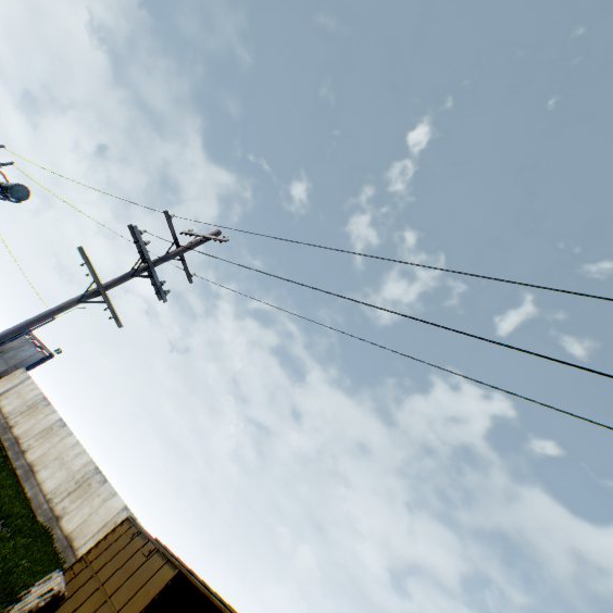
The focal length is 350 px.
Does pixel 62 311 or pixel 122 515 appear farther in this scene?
pixel 122 515

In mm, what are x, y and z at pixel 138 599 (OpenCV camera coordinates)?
(-4549, 7698, 9382)

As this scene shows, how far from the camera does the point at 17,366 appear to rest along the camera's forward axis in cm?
3268

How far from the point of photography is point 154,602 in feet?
43.8

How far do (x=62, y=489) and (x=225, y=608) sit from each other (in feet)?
62.3

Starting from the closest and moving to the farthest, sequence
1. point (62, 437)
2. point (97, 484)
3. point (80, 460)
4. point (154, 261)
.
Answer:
point (154, 261), point (97, 484), point (80, 460), point (62, 437)

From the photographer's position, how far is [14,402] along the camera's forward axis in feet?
92.5

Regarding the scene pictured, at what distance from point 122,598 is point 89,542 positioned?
11.4 m

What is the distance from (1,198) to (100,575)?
1755cm

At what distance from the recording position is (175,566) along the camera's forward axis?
32.5 feet

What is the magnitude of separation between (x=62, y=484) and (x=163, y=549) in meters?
15.5

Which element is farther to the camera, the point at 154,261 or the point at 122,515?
the point at 122,515

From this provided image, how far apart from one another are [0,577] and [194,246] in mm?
11561

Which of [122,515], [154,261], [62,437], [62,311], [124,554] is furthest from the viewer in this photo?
[62,437]

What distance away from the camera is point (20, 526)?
50.6 ft

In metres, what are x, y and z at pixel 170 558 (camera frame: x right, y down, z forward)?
(-4.05, 7.20, 10.21)

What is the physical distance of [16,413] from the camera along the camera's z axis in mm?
27080

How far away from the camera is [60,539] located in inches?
726

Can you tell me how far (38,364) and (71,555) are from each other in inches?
881

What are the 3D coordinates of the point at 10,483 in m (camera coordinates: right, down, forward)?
(-14.06, 8.21, 16.02)

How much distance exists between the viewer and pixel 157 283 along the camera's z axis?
31.3 ft

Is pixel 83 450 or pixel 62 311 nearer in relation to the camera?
pixel 62 311

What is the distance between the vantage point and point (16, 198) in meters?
14.9
